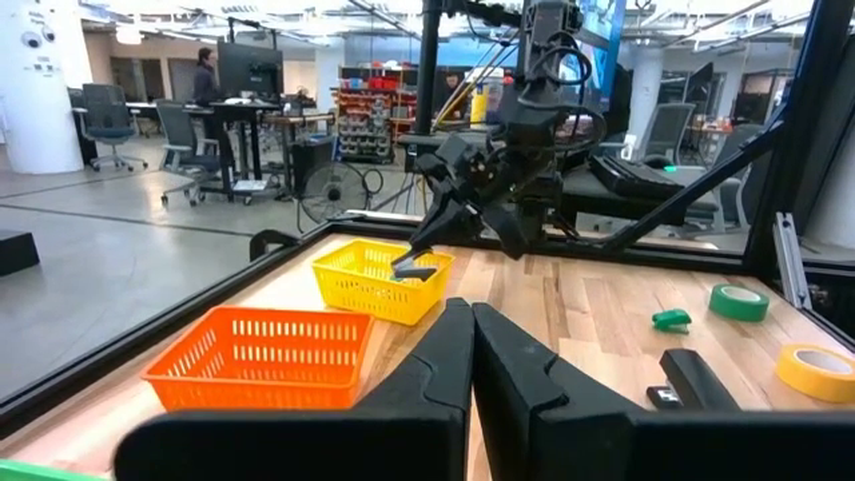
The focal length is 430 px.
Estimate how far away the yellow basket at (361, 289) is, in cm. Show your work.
Actual size ≈ 16.6 cm
Edges: (312, 266), (442, 292)
Size in the image = √((442 − 312)² + (292 − 266)²) = 133 px
Distance from the camera = focal length × actual size ÷ size in the image = 430 × 16.6 ÷ 133 = 53.7 cm
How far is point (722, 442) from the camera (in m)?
0.035
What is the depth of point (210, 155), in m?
3.673
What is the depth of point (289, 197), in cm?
375.3
